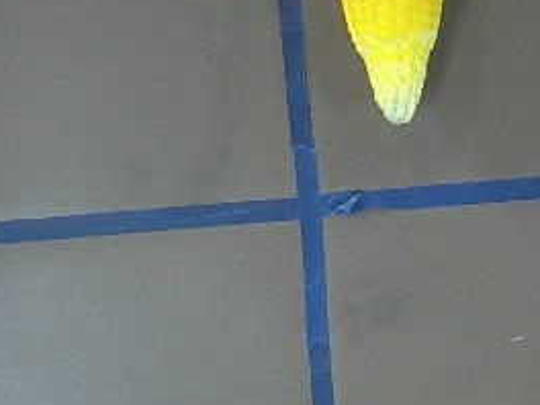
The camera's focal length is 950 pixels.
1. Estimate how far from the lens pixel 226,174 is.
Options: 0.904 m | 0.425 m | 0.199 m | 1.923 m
0.425 m
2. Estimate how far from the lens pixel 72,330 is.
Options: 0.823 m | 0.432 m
0.432 m
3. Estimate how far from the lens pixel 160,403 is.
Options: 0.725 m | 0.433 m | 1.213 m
0.433 m
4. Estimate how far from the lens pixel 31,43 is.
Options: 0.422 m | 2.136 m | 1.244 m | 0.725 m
0.422 m
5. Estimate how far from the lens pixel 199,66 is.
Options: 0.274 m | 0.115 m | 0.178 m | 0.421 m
0.421 m
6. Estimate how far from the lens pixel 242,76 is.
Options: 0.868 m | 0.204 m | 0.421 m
0.421 m
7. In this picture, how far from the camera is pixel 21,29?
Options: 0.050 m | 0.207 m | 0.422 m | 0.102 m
0.422 m
